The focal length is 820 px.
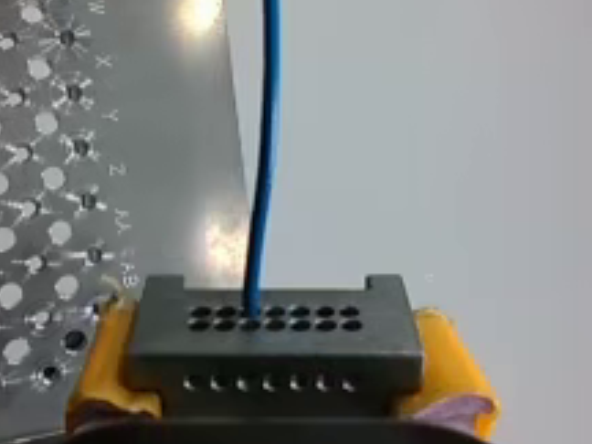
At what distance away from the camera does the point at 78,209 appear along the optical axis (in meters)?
0.299

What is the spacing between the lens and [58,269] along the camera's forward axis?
296 mm

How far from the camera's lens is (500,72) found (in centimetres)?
36.8

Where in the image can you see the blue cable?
(267, 108)

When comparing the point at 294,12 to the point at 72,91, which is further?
the point at 294,12

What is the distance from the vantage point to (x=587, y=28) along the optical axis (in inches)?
15.21

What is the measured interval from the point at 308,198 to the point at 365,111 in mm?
45

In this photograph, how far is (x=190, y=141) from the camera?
314 millimetres

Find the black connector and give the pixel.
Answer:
[269, 335]

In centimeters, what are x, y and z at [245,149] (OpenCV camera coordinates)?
(-2.0, -2.9, 32.7)

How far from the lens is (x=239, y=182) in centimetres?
32.1

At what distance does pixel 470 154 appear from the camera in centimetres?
36.6

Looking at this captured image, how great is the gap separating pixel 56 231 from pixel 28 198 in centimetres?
1.5

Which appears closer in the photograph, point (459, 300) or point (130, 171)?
point (130, 171)

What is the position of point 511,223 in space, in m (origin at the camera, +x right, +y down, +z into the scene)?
(0.096, 0.001, 0.374)

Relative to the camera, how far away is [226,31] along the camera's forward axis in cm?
31.9

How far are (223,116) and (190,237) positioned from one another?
1.91 inches

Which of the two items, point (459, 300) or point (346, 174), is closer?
point (346, 174)

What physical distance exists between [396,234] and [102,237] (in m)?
0.127
